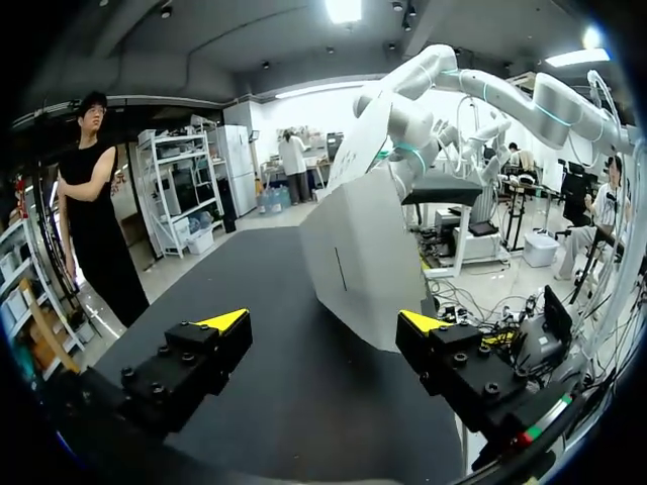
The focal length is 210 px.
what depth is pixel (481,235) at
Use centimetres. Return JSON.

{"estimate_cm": 145}

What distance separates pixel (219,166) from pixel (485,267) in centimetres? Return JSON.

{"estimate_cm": 441}

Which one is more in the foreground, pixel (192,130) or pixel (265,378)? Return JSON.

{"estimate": "pixel (265,378)"}

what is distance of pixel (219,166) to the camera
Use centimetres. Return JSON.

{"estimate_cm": 363}

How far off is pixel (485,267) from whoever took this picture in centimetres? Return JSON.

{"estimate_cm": 153}

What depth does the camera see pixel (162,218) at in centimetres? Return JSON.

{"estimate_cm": 244}

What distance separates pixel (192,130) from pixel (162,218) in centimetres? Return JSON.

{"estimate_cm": 156}

